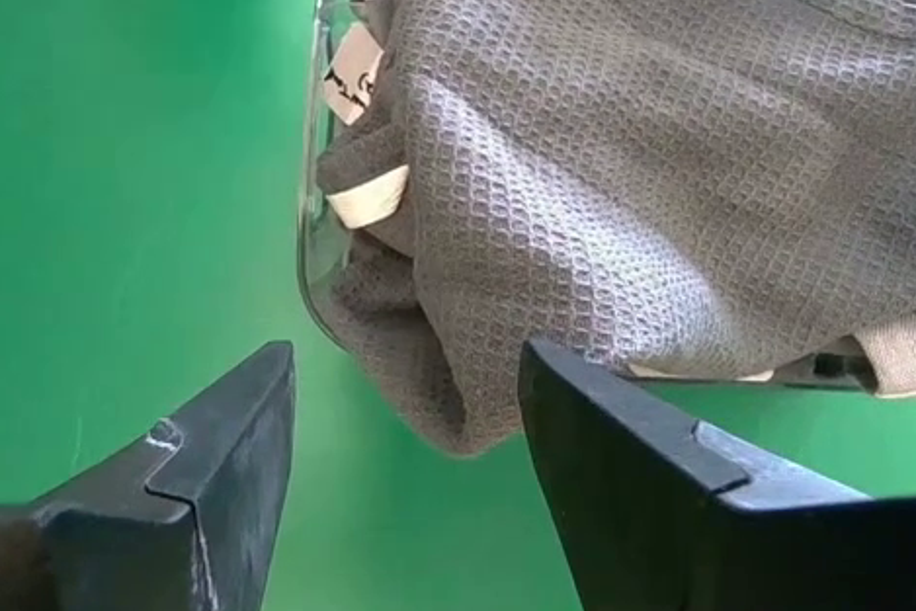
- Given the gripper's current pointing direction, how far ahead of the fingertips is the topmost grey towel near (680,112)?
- 8.7 cm
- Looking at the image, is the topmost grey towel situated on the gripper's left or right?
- right
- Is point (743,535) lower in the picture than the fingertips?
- yes
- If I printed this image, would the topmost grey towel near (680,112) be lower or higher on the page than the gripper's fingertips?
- higher
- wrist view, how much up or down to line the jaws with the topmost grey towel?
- 3.5 cm up
